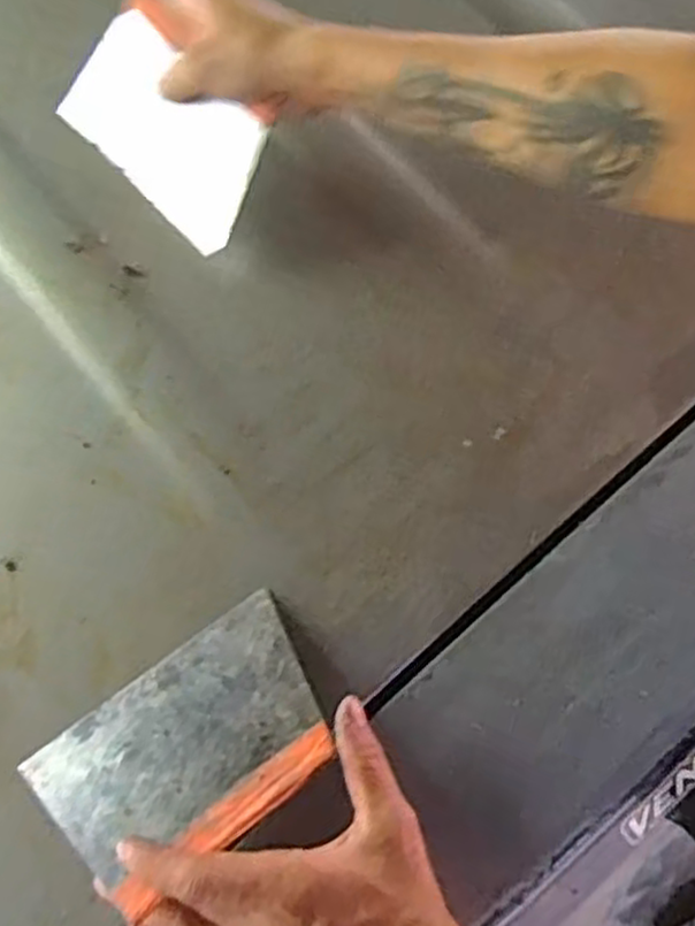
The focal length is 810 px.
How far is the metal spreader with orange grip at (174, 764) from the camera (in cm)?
40.9
